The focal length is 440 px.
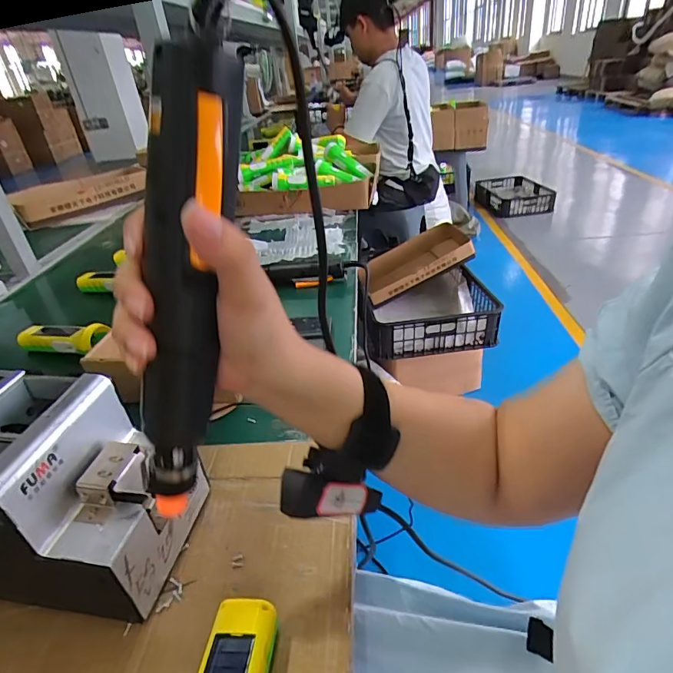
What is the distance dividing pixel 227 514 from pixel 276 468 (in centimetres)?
6.3

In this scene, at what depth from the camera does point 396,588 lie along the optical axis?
43.0cm

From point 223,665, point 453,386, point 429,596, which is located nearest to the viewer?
point 223,665

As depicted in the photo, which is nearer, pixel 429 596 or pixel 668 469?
pixel 668 469

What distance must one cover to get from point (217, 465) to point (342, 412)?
0.242 meters

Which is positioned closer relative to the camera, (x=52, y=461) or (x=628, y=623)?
(x=628, y=623)

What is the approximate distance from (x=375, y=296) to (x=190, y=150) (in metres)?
1.358

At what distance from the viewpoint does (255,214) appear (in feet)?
3.737

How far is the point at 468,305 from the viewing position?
1482mm

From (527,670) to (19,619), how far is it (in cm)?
39.9

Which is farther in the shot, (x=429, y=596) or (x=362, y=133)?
(x=362, y=133)

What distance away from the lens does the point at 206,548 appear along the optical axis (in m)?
0.389

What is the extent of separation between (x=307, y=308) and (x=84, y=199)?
1.004 metres

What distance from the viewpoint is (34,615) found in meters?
0.349

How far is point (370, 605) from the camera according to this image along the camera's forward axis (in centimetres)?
42.7

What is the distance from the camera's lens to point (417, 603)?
41.8 centimetres

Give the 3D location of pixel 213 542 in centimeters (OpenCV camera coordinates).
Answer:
(-10.9, 18.2, 39.3)

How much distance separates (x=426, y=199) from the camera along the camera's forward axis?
1.873 meters

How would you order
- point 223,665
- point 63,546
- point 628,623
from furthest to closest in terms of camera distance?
point 63,546, point 223,665, point 628,623

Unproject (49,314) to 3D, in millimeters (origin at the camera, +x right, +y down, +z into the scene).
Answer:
(-673, -51, 1039)

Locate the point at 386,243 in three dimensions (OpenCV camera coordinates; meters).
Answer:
(0.242, -0.449, 2.132)

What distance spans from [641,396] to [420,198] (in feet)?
5.712

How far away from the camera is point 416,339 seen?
1.305 metres
